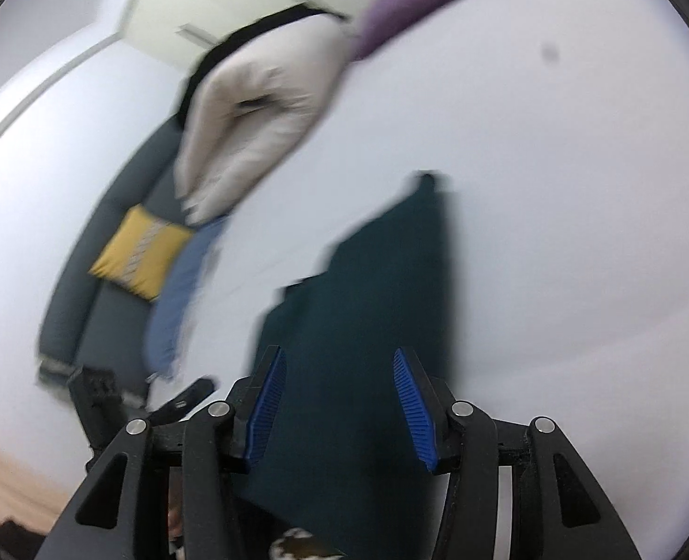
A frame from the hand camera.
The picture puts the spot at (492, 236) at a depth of 184 millimetres.
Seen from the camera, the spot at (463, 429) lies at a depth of 66 millimetres.
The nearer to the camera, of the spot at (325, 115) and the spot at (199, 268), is the spot at (325, 115).
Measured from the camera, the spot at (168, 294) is 1028 millimetres away.
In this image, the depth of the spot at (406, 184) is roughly 292 millimetres.
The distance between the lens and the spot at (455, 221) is 215 millimetres.
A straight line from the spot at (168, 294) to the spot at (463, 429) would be 1224 millimetres long.
